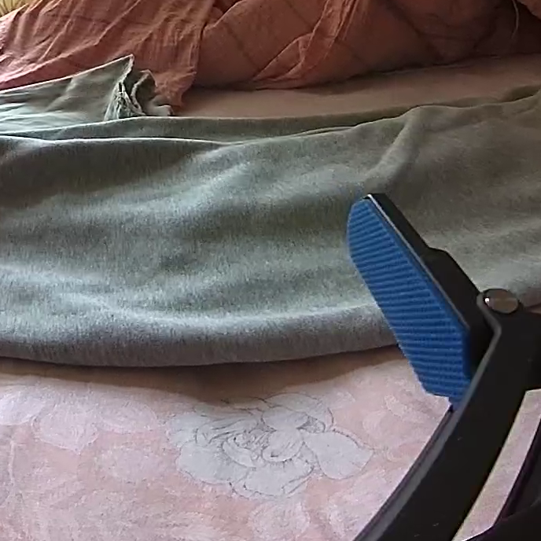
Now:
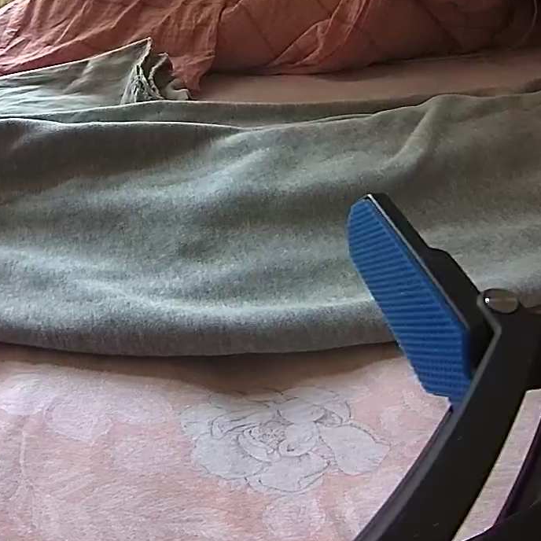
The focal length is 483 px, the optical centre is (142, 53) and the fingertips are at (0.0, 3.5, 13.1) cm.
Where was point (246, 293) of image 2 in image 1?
[228, 304]
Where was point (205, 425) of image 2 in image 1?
[190, 433]
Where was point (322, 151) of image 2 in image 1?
[303, 164]
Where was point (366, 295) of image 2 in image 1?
[350, 302]
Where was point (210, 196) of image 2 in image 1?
[192, 210]
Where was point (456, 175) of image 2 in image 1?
[436, 185]
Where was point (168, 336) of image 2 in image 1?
[152, 347]
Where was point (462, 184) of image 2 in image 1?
[443, 193]
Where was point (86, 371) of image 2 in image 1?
[72, 382]
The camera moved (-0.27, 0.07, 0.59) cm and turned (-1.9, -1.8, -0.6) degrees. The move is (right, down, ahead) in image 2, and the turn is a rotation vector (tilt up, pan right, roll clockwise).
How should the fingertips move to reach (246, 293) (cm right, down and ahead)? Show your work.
Match in image 1: (228, 304)
Lens distortion: too large to triangulate
Depth ≈ 23.7 cm
Right of the camera ≈ 5.7 cm
Down from the camera ≈ 13.2 cm
From the fingertips = (right, down, depth) − fingertips = (5.7, 13.2, 23.7) − (0.0, 3.5, 13.1) = (5.7, 9.7, 10.6) cm
Between the fingers? no
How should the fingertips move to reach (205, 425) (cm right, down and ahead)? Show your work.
Match in image 1: (190, 433)
Lens distortion: too large to triangulate
Depth ≈ 15.7 cm
Right of the camera ≈ 2.7 cm
Down from the camera ≈ 15.7 cm
From the fingertips = (right, down, depth) − fingertips = (2.7, 15.7, 15.7) − (0.0, 3.5, 13.1) = (2.7, 12.2, 2.6) cm
Between the fingers? no
